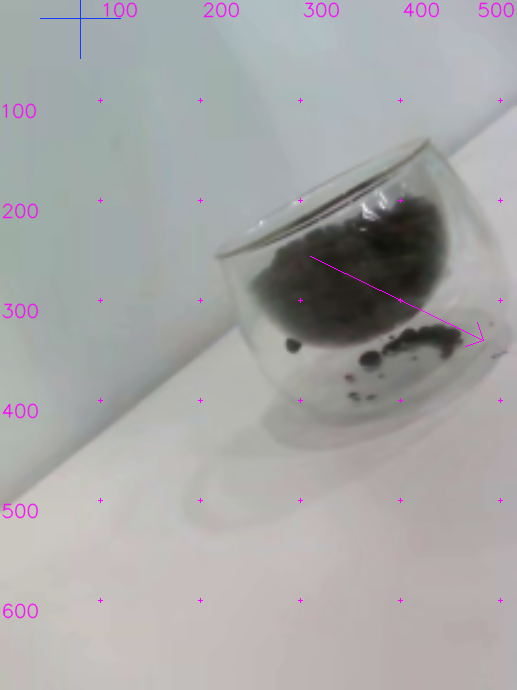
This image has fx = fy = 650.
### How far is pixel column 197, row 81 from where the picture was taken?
Depth: 513 mm.

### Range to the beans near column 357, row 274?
Approximately 212 mm.

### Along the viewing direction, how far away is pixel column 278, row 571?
192 mm from the camera.

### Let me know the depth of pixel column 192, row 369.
443 mm.

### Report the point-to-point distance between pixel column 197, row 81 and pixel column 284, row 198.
About 115 mm, straight-line.

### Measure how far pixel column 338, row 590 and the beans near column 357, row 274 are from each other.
96 mm or so.

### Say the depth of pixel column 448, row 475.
191 mm.

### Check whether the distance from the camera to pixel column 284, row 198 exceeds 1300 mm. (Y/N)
N.

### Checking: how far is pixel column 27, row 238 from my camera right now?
Around 413 mm.

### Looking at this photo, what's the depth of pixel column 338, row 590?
It's roughly 171 mm from the lens.

